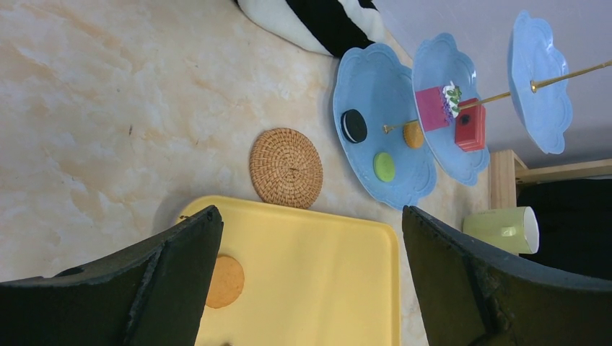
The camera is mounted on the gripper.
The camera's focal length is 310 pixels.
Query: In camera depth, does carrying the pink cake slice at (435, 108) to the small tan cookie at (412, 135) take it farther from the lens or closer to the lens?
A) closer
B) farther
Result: B)
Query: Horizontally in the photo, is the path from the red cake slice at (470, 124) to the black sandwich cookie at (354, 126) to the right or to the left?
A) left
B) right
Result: A)
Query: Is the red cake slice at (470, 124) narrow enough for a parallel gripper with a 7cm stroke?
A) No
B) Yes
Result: B)
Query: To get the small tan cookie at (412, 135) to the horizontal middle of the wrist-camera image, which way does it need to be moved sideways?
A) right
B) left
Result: B)
